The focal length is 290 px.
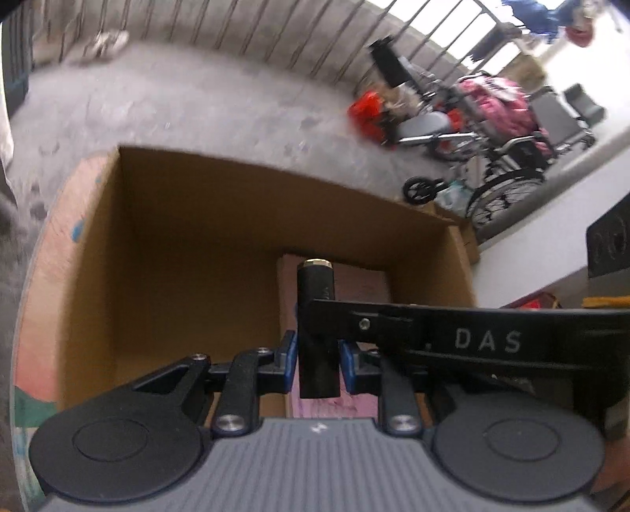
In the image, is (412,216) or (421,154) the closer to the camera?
(412,216)

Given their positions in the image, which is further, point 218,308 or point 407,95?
point 407,95

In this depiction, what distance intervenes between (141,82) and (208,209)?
1.266 metres

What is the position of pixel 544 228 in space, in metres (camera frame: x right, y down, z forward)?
(0.960, -0.169, 0.976)

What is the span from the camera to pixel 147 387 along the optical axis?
0.237 ft

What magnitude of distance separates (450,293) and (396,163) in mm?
1401

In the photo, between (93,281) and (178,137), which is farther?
(178,137)

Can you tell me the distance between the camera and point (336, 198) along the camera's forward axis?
23.9 cm

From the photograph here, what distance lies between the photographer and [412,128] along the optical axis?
104.5 cm

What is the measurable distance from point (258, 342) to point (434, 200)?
124.8cm

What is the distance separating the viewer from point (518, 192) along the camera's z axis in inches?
49.39

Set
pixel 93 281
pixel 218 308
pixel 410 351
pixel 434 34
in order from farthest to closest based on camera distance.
1. pixel 434 34
2. pixel 218 308
3. pixel 93 281
4. pixel 410 351

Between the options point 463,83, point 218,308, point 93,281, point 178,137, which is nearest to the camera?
point 93,281

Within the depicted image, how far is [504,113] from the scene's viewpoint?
0.941 m

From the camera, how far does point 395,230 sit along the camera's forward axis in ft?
0.956

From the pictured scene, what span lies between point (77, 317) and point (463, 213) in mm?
1511

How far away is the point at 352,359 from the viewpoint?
10.4 cm

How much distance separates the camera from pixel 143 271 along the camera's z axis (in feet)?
0.759

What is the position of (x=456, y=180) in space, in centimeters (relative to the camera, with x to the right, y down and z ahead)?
(67.7, -43.4, 129.0)

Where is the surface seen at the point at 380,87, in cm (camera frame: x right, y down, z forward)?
(36.3, -107.3, 147.5)

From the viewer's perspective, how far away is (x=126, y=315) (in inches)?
8.23

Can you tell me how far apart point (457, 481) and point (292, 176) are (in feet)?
0.682

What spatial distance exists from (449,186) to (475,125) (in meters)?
0.340
